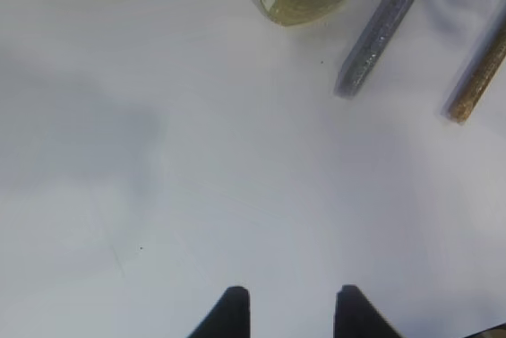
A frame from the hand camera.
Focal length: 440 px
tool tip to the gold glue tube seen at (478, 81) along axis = 23.5 cm
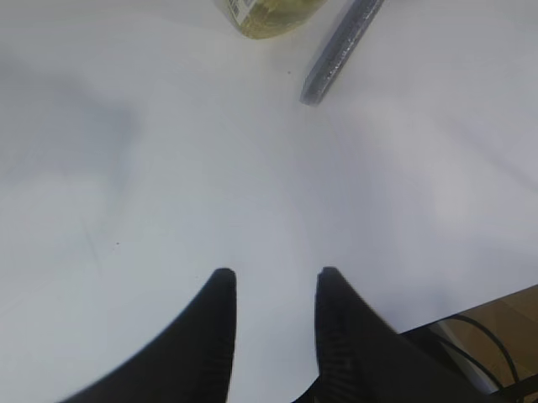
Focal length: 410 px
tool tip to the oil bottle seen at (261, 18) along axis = 18.8 cm
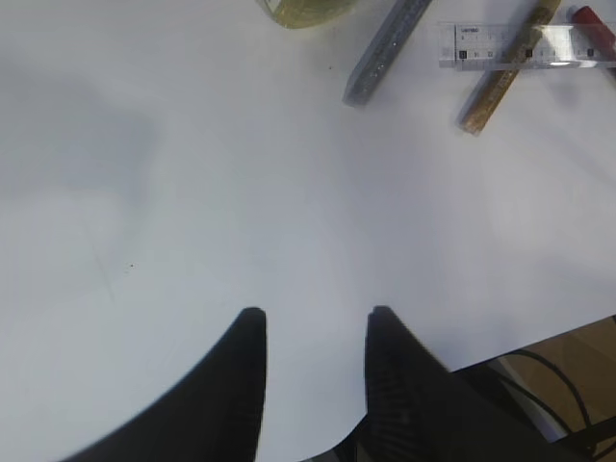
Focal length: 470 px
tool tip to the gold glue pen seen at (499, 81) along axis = 24.4 cm
